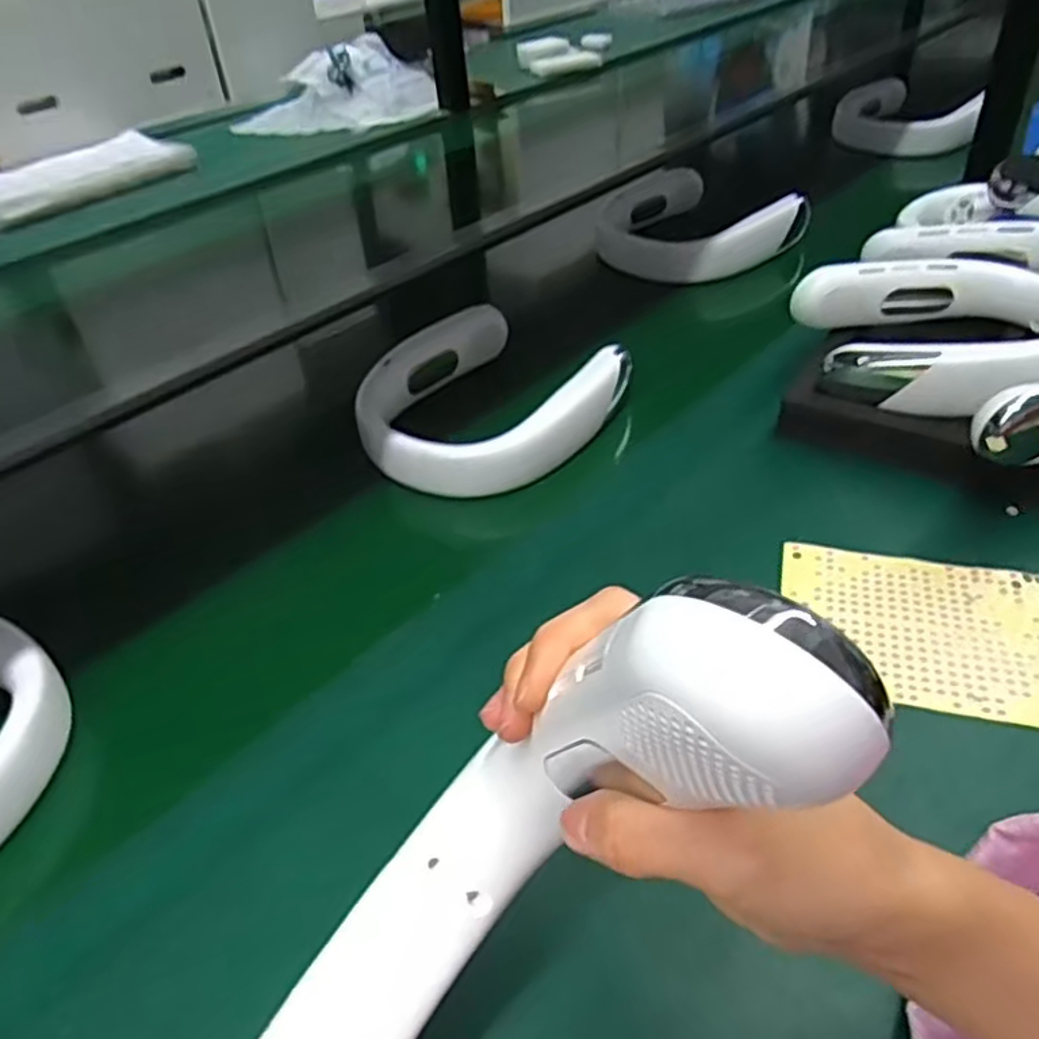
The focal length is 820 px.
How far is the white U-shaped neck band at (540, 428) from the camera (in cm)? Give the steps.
Edge pixels: (354, 402), (621, 400)
True size ~ 21.2 cm
Size in the image = sqrt((621 - 354)**2 + (402 - 400)**2) = 267 px
Distance = focal length * true size / size in the image = 820 * 21.2 / 267 = 65.1 cm
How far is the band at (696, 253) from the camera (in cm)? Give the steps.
Edge pixels: (606, 205), (789, 248)
True size ~ 20.9 cm
Size in the image = sqrt((789 - 606)**2 + (248 - 205)**2) = 188 px
Distance = focal length * true size / size in the image = 820 * 20.9 / 188 = 91.2 cm
